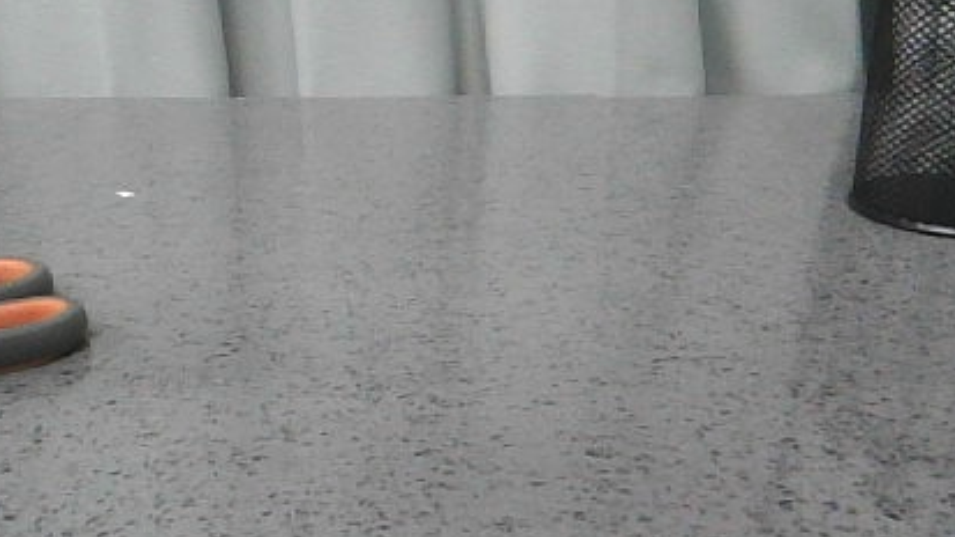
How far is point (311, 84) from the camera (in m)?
0.678
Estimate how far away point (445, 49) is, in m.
0.678
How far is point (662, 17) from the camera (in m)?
0.650
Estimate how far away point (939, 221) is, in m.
0.429
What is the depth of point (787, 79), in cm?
70.8
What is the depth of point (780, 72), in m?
0.708
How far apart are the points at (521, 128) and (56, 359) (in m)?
0.415
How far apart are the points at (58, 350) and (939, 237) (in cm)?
31.7
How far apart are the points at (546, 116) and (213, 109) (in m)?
0.199
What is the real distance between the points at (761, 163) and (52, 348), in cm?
52.6
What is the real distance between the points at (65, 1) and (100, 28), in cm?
2.6
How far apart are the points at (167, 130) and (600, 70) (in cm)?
25.9
